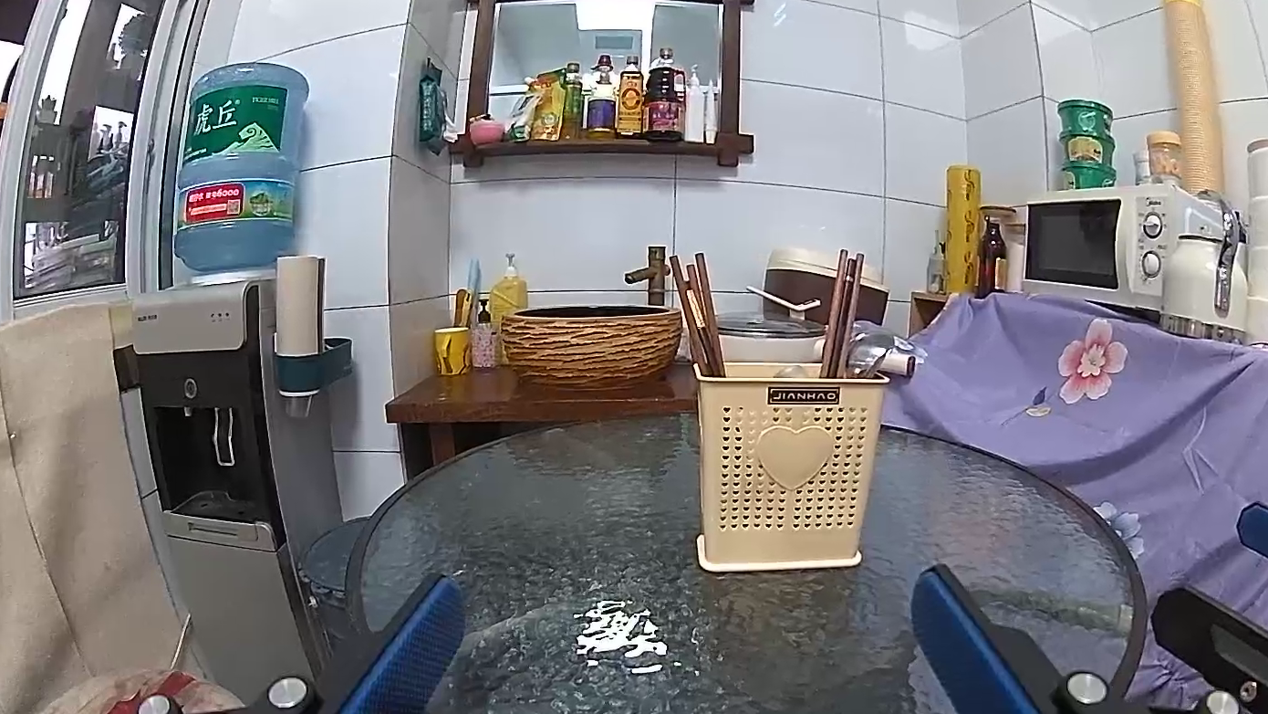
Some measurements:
<question>How far away does the cream plastic utensil basket at column 789, row 448 sit from the point where this was shot in centimetres? Answer in JSON.</question>
<answer>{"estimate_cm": 40.7}</answer>
<question>What's the minimum gripper opening that fits around the cream plastic utensil basket at column 789, row 448 in centimetres? Answer in JSON.</question>
<answer>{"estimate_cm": 13.4}</answer>
<question>What's the camera depth reading for the woven basin at column 566, row 345 in centimetres? Answer in JSON.</question>
<answer>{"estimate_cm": 101.7}</answer>
